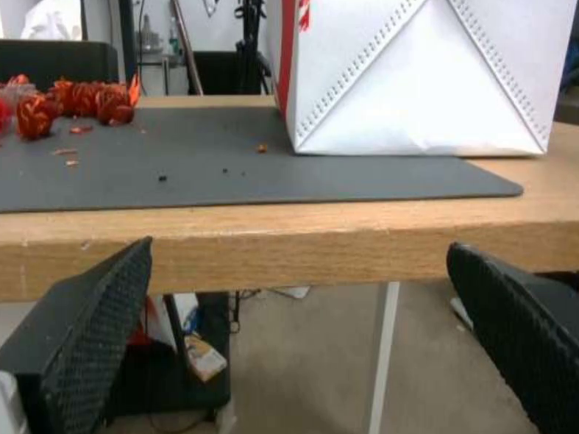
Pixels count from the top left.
- How much is the distance from point (497, 193) to point (332, 318)?
(1) 79.6 in
(2) 112.8 in
(3) 56.2 in
(4) 39.6 in
- 3
- Which is further off, point (68, 303) or point (497, 193)?
(1) point (497, 193)
(2) point (68, 303)
- 1
- Does the camera see point (278, 373) from a shorter distance than point (332, 318)?
(1) Yes
(2) No
- 1
- Please report the distance between the lens and point (206, 104).
(1) 40.5 in
(2) 14.4 in
(3) 24.2 in
- 3
- Depth of point (443, 37) from the viewer?
(1) 17.9 in
(2) 10.3 in
- 2
- depth from camera for point (299, 343)
(1) 36.7 in
(2) 24.0 in
(3) 56.1 in
(4) 85.8 in
- 3
- Estimate the distance that separates point (68, 303) and point (206, 104).
(1) 39.4 in
(2) 22.3 in
(3) 12.6 in
(4) 7.1 in
- 2
